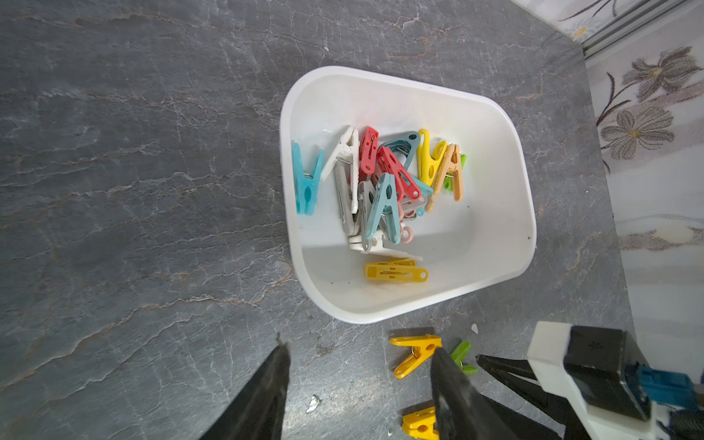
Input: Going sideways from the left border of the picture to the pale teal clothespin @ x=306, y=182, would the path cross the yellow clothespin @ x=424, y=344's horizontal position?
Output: no
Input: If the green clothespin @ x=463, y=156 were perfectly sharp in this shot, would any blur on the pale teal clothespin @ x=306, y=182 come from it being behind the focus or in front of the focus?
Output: in front of the focus
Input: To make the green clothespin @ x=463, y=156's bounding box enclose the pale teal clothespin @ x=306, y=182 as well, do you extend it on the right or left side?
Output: left
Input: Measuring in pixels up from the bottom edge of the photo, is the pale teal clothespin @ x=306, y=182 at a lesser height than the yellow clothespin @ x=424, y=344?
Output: no
